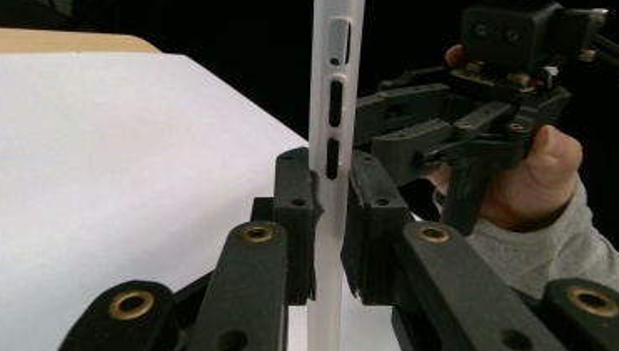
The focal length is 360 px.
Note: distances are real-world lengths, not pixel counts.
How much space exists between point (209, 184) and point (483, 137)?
261mm

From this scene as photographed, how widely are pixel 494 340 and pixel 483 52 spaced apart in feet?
0.63

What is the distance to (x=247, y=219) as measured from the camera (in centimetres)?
34.8

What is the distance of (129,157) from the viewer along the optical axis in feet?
1.09

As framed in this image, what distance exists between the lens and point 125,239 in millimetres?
262

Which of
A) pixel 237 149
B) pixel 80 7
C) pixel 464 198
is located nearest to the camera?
pixel 464 198

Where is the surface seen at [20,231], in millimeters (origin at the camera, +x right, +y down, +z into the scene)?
(-186, 36, 227)

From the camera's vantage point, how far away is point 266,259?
6.6cm

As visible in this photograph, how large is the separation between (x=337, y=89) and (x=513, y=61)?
14.5 centimetres

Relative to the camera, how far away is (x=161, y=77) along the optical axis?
488mm

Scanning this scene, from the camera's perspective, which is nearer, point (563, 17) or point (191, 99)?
point (563, 17)

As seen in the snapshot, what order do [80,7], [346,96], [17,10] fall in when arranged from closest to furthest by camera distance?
[346,96], [80,7], [17,10]

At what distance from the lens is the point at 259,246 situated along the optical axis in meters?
0.07

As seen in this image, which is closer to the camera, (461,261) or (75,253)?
(461,261)

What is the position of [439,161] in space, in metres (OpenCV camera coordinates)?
(0.061, -0.007, 0.170)

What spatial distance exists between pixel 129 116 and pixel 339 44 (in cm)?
35.6

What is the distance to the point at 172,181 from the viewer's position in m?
0.34

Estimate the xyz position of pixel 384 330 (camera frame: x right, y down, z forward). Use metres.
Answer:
(0.067, 0.138, 0.323)

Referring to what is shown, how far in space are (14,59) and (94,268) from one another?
0.891 feet

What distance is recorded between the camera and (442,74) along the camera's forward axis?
222mm

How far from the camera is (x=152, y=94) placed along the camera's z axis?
443 millimetres

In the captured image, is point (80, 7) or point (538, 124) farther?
point (80, 7)

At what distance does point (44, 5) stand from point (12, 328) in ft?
3.39
